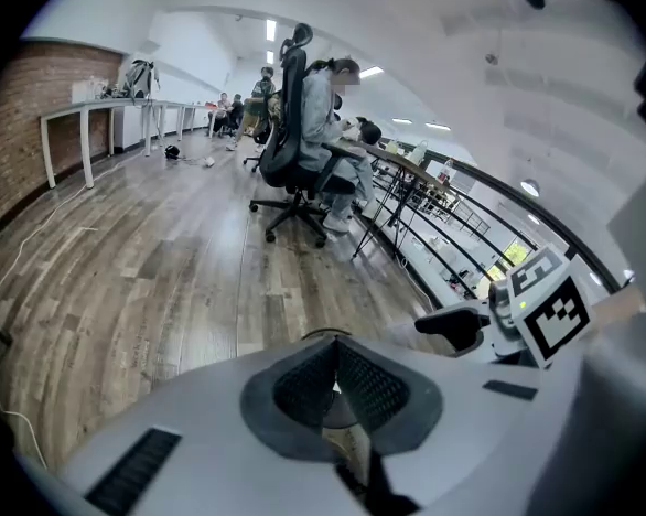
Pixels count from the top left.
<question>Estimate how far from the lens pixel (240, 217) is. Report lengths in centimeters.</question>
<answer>109.6 cm.</answer>
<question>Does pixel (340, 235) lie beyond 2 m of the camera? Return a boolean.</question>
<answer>False</answer>
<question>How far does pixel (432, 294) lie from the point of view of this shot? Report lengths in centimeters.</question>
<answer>Around 112.1 cm.</answer>
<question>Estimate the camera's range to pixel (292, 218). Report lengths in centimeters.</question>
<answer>Roughly 133.0 cm from the viewpoint.</answer>
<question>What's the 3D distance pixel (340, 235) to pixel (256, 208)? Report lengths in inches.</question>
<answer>Estimated: 28.1 in.</answer>
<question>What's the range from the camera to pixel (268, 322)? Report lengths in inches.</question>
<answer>That's 25.0 in.</answer>
